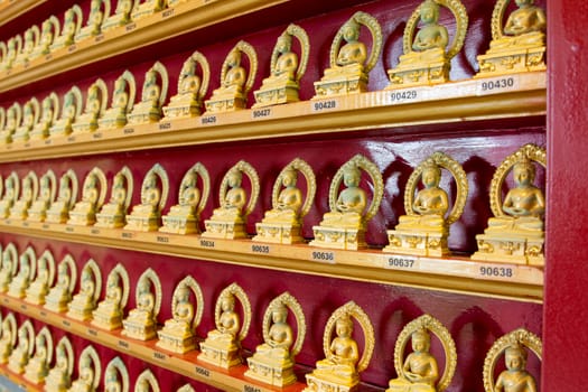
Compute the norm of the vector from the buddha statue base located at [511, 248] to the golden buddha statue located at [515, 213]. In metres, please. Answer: roughly 0.05 metres
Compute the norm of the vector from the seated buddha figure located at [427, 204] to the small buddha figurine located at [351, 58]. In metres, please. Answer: roughly 0.26 metres
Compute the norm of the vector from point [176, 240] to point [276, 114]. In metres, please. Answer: roughly 0.32 metres
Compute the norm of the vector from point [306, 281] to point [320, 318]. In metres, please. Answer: roughly 0.07 metres
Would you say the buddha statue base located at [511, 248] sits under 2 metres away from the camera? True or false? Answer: true
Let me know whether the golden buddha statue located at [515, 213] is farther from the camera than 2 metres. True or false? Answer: false
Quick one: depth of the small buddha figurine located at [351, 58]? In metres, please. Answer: roughly 1.19 metres
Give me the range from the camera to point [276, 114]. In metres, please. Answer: roughly 1.21 metres
